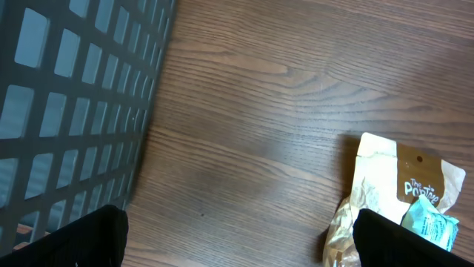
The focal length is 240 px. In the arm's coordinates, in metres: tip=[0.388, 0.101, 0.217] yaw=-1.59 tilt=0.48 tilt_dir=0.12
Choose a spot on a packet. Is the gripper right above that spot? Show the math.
Packet: at (433, 225)
Where the gripper would land: (248, 162)
Error right in the picture ≈ 0.186 m
Error up in the picture ≈ -0.051 m
Picture right, in the arm's axes = (cos(yaw), sin(yaw)) = (cos(-1.59), sin(-1.59)) = (-0.019, -1.000)
Picture up, in the arm's axes = (-sin(yaw), cos(yaw)) = (1.000, -0.019)
Move = error right * picture right + error up * picture up = 0.186 * (-0.019, -1.000) + (-0.051) * (1.000, -0.019) = (-0.055, -0.185) m
Target = tip + move = (0.388, 0.101) + (-0.055, -0.185) = (0.333, -0.084) m
Distance to move = sqrt((-0.055)^2 + (-0.185)^2) = 0.193 m
Lined up (within 0.02 m)? 0.193 >= 0.02, so no
